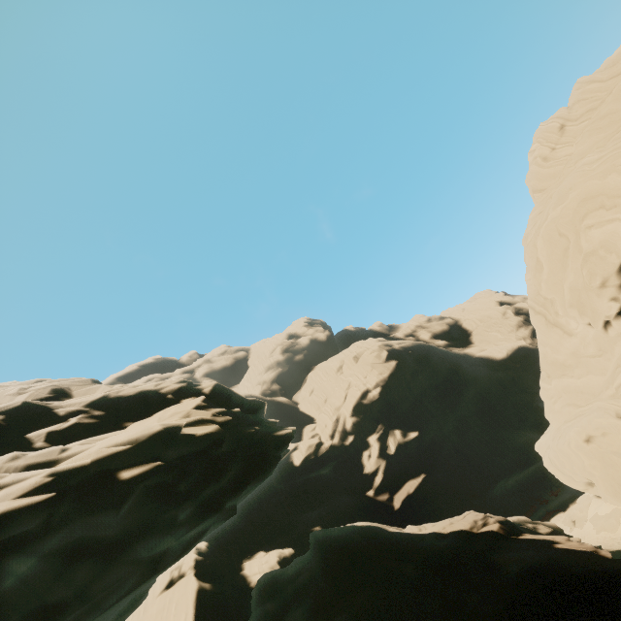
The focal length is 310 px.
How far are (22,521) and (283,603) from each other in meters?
17.0

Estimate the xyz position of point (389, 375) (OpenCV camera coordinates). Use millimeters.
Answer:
(14684, 11982, 57656)

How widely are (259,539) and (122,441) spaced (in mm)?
41767

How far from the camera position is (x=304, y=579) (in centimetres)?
1752

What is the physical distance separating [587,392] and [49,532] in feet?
119

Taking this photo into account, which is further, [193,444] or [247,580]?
[247,580]

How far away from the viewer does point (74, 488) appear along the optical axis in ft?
24.6

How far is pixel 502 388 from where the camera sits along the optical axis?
64.8 meters

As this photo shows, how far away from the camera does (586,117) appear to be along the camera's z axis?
3491cm

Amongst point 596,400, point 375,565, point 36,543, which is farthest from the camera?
point 596,400

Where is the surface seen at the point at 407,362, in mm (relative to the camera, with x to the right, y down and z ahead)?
(19647, 10564, 63188)

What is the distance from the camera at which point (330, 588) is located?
16.1 metres

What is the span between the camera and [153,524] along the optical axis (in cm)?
836

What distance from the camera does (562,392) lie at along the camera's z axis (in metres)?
29.2

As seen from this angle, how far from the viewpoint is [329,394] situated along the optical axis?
206 feet

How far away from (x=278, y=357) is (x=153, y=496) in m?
71.6

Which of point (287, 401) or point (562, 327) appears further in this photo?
point (287, 401)

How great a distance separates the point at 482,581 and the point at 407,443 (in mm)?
39233

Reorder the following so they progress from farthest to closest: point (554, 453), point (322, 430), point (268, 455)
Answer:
1. point (322, 430)
2. point (554, 453)
3. point (268, 455)

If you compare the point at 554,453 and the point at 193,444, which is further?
the point at 554,453

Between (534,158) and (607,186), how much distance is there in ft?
55.2

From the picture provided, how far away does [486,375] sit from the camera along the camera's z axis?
6625 centimetres

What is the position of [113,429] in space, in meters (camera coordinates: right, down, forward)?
(-8.58, 5.16, 13.49)
